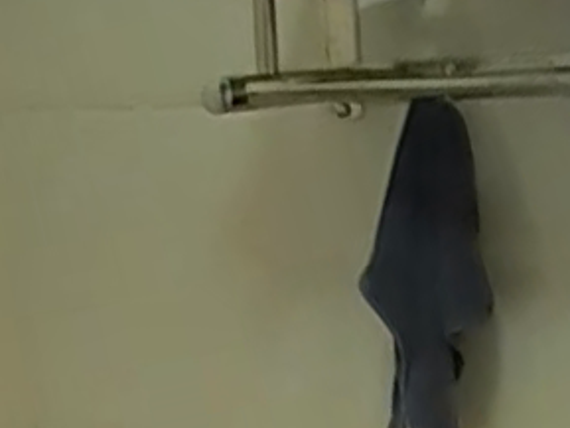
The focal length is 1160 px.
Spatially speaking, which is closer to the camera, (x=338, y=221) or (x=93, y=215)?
(x=338, y=221)

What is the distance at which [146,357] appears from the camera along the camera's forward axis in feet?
3.699

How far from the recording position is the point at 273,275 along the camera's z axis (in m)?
0.986

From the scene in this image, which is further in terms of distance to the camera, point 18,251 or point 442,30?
point 18,251

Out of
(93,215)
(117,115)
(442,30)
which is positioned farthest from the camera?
(93,215)

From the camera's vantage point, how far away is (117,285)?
1.099 meters

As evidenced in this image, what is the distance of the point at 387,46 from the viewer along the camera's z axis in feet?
2.881

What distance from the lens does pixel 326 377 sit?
1059mm

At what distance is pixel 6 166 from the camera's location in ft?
3.600

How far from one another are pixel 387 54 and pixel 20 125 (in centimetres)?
35.3

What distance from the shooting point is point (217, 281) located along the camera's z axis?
101.8cm

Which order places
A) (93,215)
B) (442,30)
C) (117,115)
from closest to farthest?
(442,30), (117,115), (93,215)

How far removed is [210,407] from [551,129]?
20.14 inches

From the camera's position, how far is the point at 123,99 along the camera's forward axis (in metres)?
0.958

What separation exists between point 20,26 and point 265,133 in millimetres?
230

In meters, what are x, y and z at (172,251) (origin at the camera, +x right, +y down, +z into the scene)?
(-0.099, 0.033, 1.026)

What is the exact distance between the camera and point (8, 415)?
1224 mm

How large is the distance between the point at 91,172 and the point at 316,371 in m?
0.272

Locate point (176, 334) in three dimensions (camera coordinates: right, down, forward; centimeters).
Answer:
(-10.2, 11.3, 109.1)

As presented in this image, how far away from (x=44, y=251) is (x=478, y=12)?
51.0 cm

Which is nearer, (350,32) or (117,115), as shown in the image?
(350,32)

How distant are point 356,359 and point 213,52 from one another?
32.7cm

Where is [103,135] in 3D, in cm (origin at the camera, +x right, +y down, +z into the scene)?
(-15.6, -6.8, 100.1)
